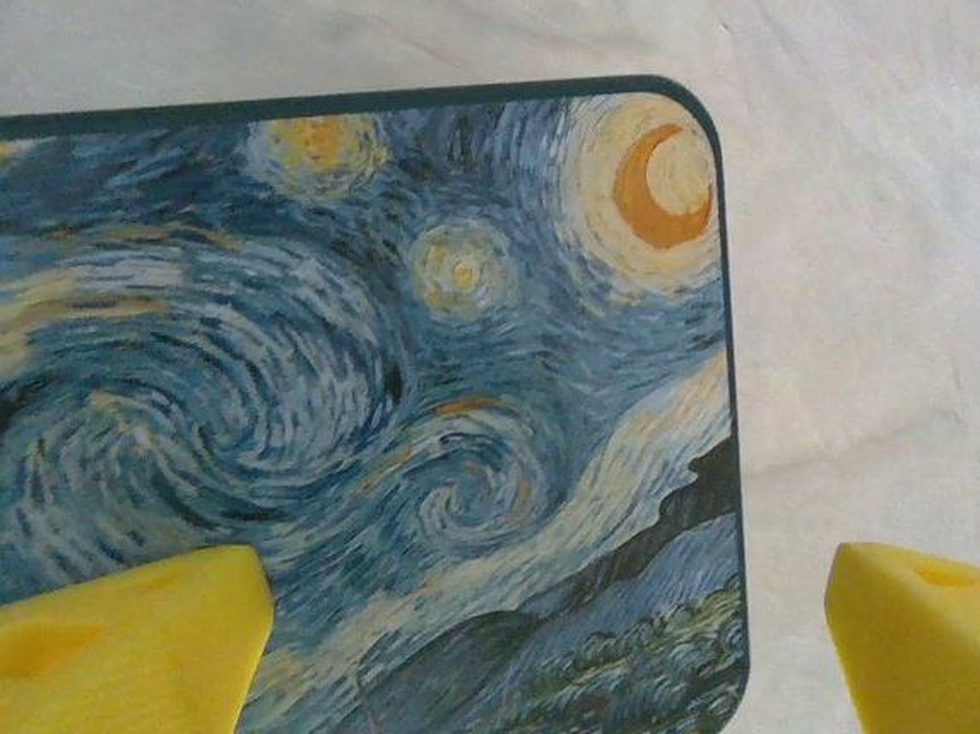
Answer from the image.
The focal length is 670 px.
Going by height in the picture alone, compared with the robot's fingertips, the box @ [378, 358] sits higher.
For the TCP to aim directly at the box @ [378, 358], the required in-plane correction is 2.3 cm left and 2.7 cm up.
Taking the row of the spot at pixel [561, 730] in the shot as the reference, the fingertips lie above it.
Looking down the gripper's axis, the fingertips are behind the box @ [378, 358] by 1.4 cm.
